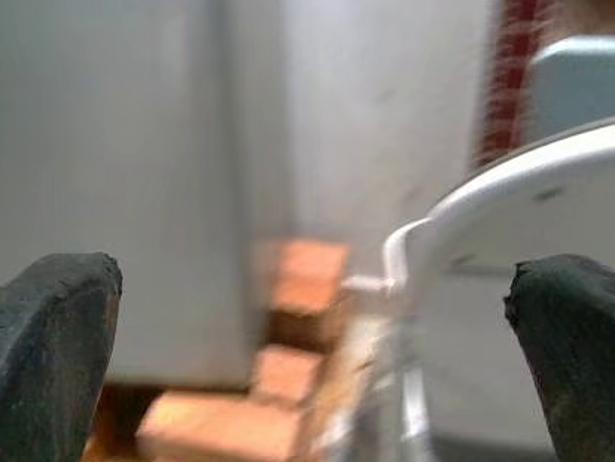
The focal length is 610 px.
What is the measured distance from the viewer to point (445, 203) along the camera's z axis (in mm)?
354

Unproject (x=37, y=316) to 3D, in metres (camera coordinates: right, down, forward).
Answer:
(-0.032, 0.010, 0.069)

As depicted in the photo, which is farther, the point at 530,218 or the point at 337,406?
the point at 337,406

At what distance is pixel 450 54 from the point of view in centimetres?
92.8

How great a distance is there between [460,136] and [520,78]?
0.13m

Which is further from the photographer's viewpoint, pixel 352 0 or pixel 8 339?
pixel 352 0

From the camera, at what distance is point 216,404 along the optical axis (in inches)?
32.46

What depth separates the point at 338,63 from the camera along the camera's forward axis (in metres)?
0.96

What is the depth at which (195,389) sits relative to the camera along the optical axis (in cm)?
84.0

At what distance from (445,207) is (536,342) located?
0.26m

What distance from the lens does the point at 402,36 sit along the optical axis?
0.93 metres

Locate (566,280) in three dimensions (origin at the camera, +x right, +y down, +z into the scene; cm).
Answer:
(3.7, 0.7, 8.9)

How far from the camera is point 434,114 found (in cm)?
98.0

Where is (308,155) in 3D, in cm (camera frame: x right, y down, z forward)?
(0.1, -13.2, 105.9)

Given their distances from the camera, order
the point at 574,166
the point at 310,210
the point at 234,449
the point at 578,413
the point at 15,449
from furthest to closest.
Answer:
the point at 310,210 > the point at 234,449 > the point at 574,166 > the point at 578,413 > the point at 15,449

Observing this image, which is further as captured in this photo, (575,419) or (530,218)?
(530,218)

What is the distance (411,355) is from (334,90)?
586 mm

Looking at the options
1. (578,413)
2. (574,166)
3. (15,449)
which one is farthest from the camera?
(574,166)

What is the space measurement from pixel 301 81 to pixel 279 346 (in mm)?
442

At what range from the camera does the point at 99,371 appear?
9.3 cm

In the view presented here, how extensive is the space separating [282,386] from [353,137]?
0.43m

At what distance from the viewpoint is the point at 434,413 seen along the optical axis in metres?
0.55

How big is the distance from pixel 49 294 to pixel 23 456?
0.064 ft
